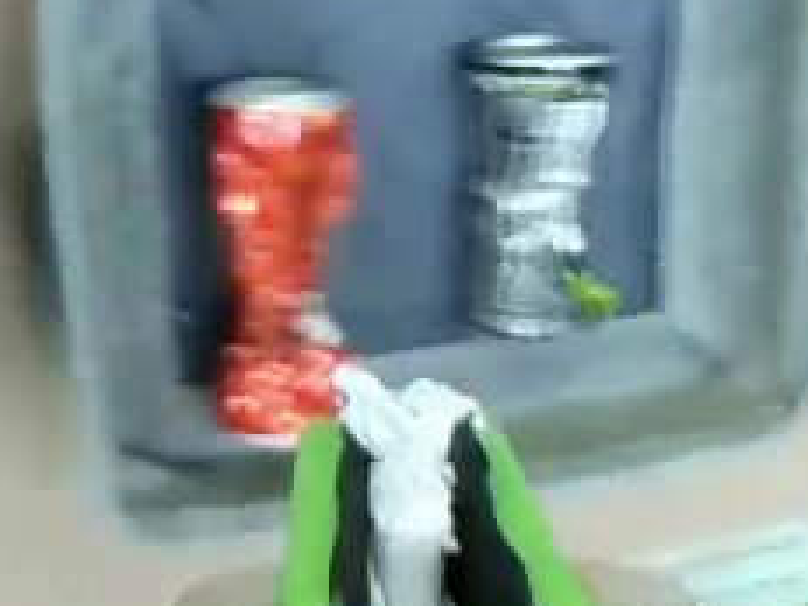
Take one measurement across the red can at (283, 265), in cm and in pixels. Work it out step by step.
True size ~ 12.7 cm
Endpoints: (283, 78), (283, 439)
Size in pixels = 439 - 78 = 361 px
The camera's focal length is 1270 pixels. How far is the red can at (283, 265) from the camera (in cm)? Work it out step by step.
Distance = focal length * true size / size in pixels = 1270 * 12.7 / 361 = 44.7 cm
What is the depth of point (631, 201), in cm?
51.0
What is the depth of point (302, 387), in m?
0.442
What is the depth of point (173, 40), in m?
0.448
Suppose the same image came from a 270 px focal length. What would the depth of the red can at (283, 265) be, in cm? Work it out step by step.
Distance = focal length * true size / size in pixels = 270 * 12.7 / 361 = 9.5 cm
